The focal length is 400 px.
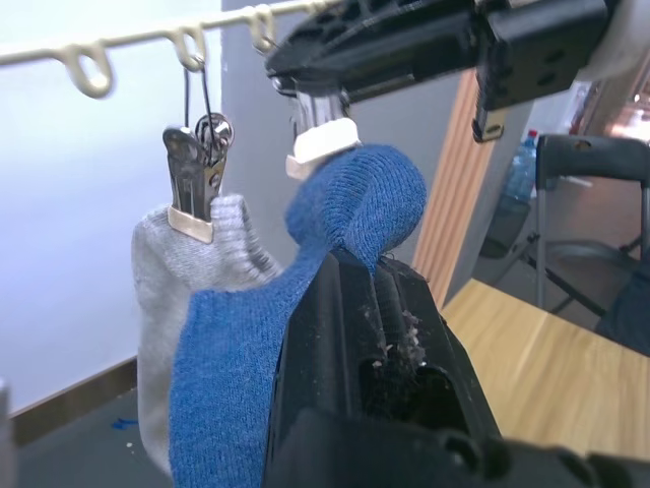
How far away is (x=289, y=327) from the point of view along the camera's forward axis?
76 millimetres

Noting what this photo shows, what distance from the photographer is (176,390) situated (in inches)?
3.65

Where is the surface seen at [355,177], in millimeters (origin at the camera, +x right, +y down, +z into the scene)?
(9, -18, 108)

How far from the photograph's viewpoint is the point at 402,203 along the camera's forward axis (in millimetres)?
104

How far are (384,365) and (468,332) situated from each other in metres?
0.45

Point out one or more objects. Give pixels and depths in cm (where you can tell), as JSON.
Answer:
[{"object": "light grey sock", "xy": [184, 276]}, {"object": "blue sock", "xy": [239, 351], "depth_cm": 9.7}, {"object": "metal clip", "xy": [195, 183]}]

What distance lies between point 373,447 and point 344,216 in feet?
0.21

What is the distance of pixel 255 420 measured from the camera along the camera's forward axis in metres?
0.09

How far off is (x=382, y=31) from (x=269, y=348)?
104 mm

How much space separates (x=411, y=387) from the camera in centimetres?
6.4

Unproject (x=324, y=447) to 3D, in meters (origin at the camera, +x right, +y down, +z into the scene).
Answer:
(0.000, 0.026, 0.050)

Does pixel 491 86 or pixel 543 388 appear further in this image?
pixel 543 388

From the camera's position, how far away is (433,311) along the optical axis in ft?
0.25

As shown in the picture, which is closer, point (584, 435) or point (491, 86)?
point (491, 86)

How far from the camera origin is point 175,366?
0.324 feet

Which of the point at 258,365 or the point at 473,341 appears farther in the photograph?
the point at 473,341

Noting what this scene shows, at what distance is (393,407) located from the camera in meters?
0.06
